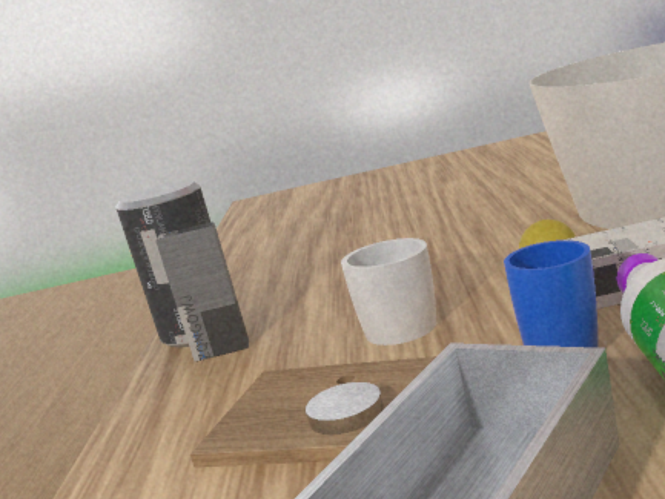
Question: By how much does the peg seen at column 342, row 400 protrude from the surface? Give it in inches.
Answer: 0.4 inches

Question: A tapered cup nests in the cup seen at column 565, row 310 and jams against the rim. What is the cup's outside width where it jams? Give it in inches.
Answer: 1.7 inches

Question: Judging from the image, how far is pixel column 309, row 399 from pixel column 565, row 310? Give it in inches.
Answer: 6.3 inches

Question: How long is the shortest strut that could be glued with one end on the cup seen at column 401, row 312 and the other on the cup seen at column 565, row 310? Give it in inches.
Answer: 3.2 inches

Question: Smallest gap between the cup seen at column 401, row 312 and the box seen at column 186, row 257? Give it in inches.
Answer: 3.5 inches

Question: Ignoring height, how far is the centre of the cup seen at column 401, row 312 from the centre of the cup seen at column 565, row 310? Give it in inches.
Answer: 5.4 inches

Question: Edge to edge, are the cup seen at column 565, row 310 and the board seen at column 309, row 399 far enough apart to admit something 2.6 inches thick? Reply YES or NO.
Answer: NO

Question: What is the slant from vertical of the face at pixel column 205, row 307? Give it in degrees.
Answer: 0°

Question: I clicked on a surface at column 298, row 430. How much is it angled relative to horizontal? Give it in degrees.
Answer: 0°

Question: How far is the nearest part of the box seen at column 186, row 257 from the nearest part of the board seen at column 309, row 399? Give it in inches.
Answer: 2.9 inches

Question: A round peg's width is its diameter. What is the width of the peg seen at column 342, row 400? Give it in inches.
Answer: 1.7 inches

